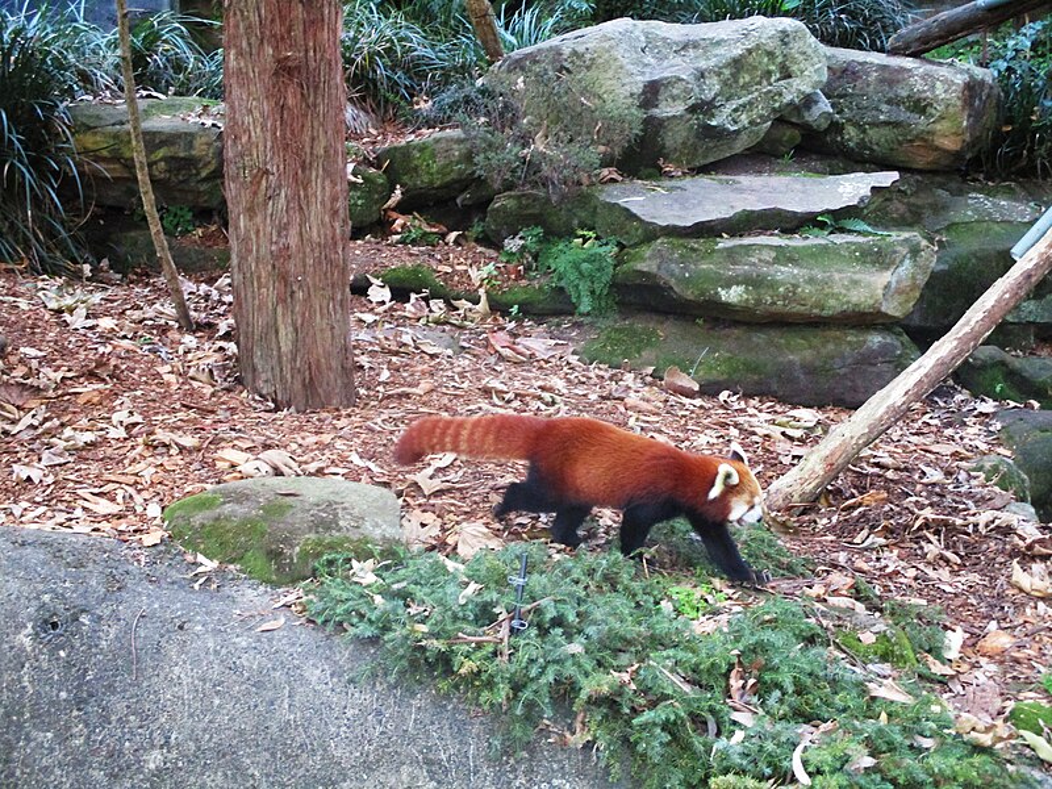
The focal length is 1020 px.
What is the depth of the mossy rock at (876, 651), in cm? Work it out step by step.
Opposite edges: (838, 643), (914, 650)
True size ≈ 30.0 cm
Size in the image = √((914 − 838)² + (650 − 643)²) = 76 px
Distance from the camera = focal length × true size ÷ size in the image = 1020 × 30.0 ÷ 76 = 402.6 cm
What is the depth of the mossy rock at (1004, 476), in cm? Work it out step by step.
Opposite edges: (972, 464), (1030, 501)
True size ≈ 41.1 cm
Size in the image = √((1030 − 972)² + (501 − 464)²) = 69 px
Distance from the camera = focal length × true size ÷ size in the image = 1020 × 41.1 ÷ 69 = 607.6 cm
